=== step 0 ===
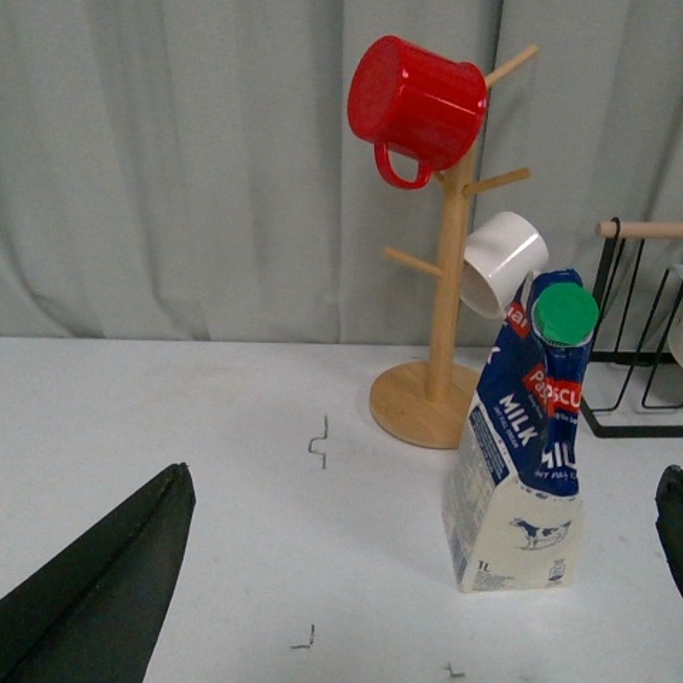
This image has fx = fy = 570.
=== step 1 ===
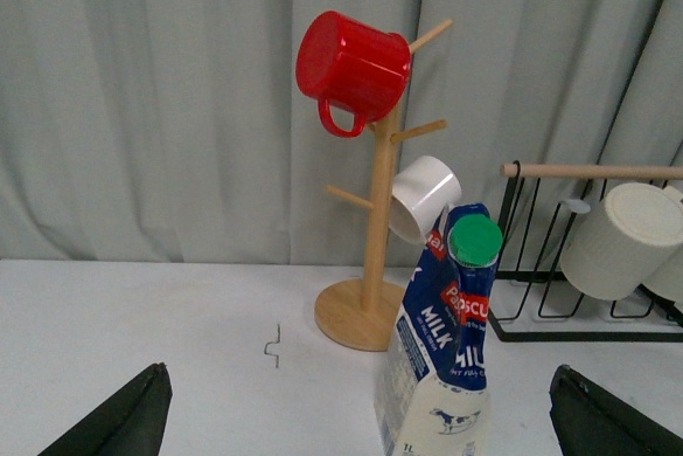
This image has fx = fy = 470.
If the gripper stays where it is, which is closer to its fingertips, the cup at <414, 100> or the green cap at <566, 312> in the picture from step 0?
The green cap.
